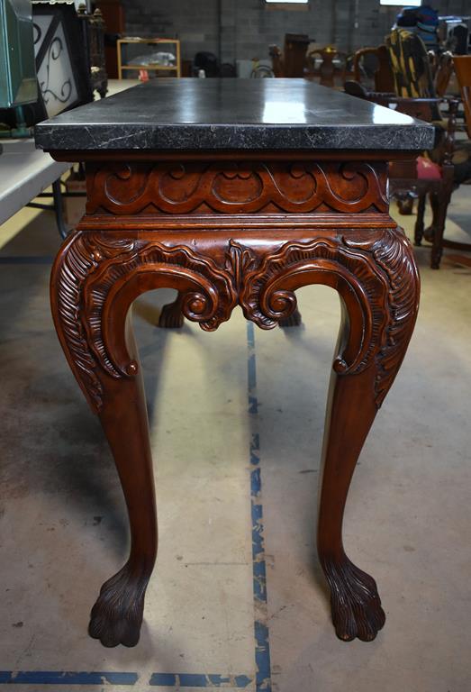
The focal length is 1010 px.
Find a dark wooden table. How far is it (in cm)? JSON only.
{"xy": [221, 255], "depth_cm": 134.7}
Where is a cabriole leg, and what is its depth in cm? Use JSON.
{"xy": [357, 425], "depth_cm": 148.8}
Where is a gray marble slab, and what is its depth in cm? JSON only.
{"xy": [232, 119], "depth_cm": 131.4}
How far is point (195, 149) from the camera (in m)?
1.269
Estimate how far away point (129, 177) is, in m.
1.316
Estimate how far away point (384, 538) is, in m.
1.818
